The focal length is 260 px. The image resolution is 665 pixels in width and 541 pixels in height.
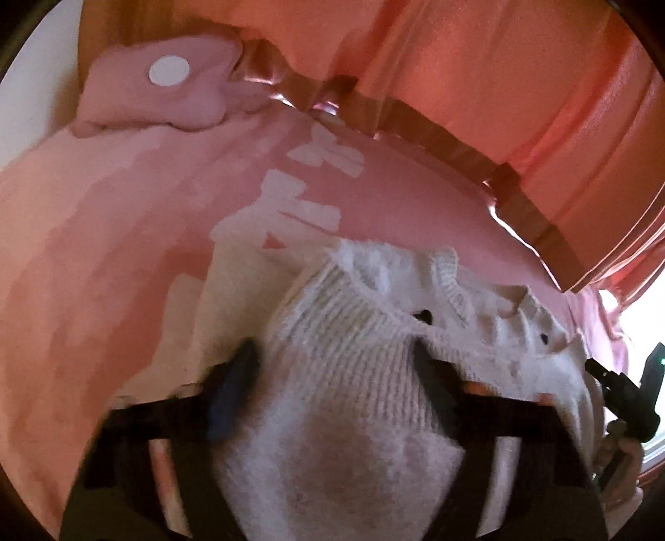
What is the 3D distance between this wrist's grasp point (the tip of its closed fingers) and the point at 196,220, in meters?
0.128

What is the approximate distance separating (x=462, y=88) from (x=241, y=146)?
0.999 feet

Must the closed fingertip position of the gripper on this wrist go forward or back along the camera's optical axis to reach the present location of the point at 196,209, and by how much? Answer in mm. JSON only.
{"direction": "forward", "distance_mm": 47}

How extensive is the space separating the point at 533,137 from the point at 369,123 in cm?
27.5

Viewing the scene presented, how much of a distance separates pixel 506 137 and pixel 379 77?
22.1 cm

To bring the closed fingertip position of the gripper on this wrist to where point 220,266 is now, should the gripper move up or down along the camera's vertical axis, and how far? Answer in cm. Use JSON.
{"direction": "up", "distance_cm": 3.6}

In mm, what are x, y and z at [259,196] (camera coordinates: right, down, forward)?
(-61, -63, 212)

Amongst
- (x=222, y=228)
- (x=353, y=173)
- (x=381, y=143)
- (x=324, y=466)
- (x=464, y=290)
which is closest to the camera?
(x=324, y=466)

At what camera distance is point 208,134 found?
23.9cm

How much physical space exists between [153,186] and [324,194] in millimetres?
163

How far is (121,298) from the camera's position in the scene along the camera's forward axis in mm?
116

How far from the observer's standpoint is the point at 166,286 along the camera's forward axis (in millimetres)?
134

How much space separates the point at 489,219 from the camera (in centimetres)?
36.2

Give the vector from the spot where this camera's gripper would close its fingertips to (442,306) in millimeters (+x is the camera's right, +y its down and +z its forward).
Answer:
(94, -3, 68)

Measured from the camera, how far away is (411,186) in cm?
31.7

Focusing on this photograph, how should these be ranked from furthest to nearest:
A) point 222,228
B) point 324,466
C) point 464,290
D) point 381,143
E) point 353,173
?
point 381,143, point 353,173, point 464,290, point 222,228, point 324,466

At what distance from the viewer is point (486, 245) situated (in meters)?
0.312

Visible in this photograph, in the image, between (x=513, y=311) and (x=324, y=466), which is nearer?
(x=324, y=466)

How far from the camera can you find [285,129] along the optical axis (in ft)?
0.961

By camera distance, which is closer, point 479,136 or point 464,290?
point 464,290

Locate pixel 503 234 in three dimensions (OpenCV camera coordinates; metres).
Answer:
(0.289, -0.058, 0.357)

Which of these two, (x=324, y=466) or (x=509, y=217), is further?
(x=509, y=217)

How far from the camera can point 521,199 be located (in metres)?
0.344

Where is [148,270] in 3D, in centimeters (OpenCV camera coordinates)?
(-11.5, 0.1, 13.4)

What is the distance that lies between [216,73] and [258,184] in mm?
179

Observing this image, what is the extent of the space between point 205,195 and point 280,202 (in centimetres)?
6.6

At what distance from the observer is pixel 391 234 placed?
0.246 metres
